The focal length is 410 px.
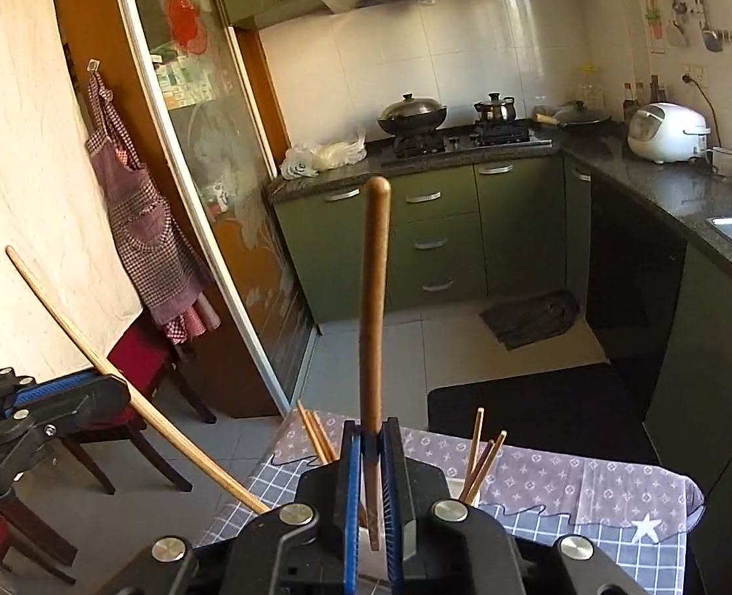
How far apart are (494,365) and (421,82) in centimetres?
142.2

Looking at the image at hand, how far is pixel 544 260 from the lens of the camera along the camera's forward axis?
5.783 feet

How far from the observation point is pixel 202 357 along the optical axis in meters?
1.513

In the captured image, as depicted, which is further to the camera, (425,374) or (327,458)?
(425,374)

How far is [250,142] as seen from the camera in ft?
5.376

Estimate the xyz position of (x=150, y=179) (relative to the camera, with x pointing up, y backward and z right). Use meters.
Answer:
(0.376, -1.091, -0.659)

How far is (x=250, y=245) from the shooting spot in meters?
1.511

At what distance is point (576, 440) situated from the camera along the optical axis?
1173 mm

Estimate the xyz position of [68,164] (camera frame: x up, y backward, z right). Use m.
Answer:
(0.430, -0.943, -0.895)

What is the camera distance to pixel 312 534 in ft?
0.237

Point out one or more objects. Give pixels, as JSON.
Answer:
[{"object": "utensil holder", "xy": [453, 489]}]

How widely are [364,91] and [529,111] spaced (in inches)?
33.70

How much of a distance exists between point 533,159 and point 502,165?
0.448 ft

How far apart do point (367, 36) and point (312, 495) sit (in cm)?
215.6

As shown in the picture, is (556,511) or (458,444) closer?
(556,511)

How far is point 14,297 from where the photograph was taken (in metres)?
0.740

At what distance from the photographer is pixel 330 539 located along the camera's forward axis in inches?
2.81
